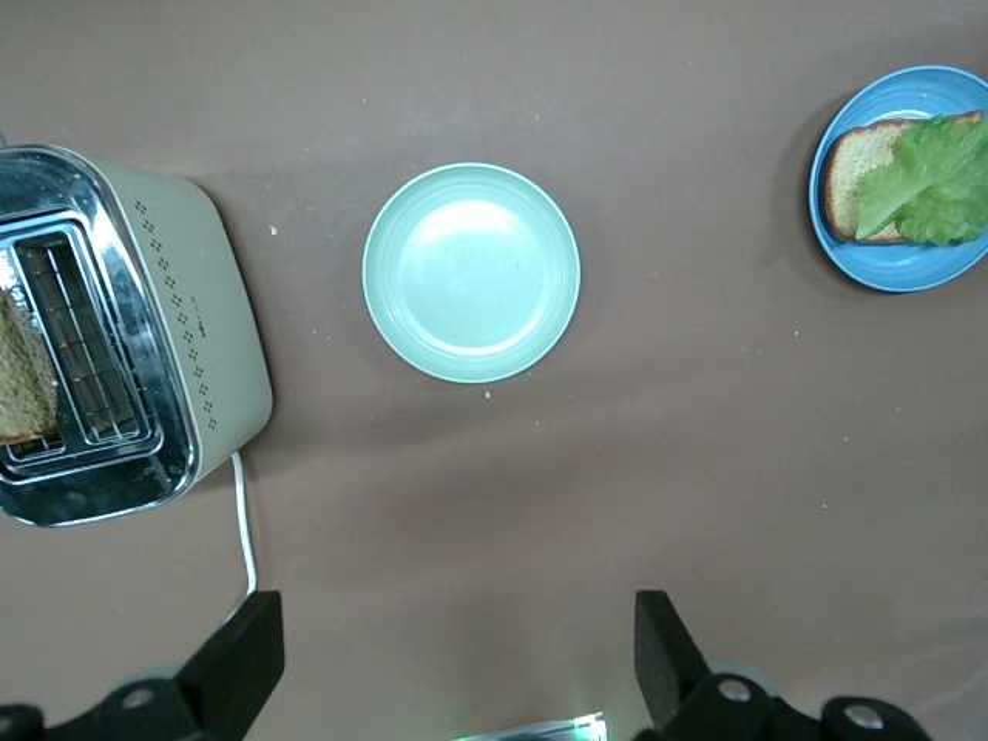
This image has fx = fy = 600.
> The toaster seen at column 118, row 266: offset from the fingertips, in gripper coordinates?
left: 236mm, up: 114mm, forward: 229mm
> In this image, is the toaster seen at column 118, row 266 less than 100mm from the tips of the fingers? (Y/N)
N
